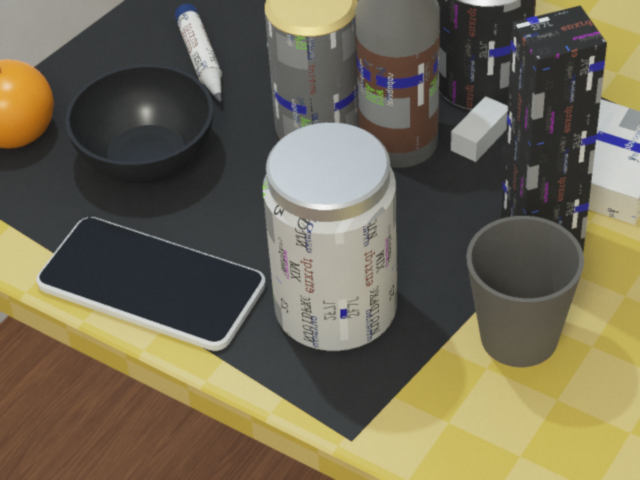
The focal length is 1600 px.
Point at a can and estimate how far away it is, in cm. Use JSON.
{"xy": [312, 62], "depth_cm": 113.3}
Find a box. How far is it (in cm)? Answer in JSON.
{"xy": [553, 118], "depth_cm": 101.1}
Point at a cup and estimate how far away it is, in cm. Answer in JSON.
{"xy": [523, 272], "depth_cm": 106.9}
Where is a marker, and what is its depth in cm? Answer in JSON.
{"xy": [199, 48], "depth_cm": 126.5}
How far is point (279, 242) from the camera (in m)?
1.01
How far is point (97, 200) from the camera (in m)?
1.18
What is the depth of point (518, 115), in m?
1.03
